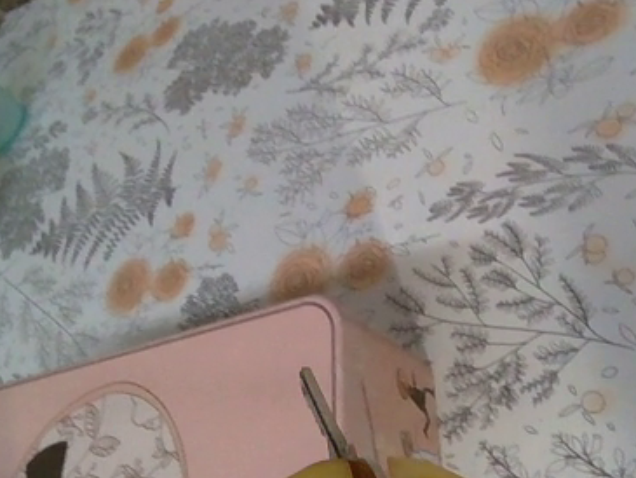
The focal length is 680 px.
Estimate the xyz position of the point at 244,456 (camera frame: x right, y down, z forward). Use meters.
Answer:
(-0.026, 0.078, 0.247)

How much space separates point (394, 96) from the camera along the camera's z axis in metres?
0.402

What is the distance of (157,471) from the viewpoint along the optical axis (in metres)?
0.268

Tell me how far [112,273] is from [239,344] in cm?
24.4

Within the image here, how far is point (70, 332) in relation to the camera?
0.486 m

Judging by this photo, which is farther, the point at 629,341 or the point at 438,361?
the point at 438,361

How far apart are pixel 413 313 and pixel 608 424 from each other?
10.5 centimetres

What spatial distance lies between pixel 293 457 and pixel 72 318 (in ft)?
1.004

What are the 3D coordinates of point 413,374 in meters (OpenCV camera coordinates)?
(0.042, 0.059, 0.296)

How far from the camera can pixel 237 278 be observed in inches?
16.28

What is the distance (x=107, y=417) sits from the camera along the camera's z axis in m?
0.298

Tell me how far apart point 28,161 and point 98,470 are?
16.45 inches

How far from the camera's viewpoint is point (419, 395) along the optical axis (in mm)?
292

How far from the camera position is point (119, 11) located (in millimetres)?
658

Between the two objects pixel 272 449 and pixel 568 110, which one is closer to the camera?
pixel 272 449

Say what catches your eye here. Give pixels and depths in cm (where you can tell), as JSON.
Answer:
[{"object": "pink tin", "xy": [145, 414], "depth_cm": 28.5}, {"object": "key", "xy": [319, 412]}]

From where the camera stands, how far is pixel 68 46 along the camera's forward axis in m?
0.687

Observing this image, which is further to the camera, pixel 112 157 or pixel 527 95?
pixel 112 157
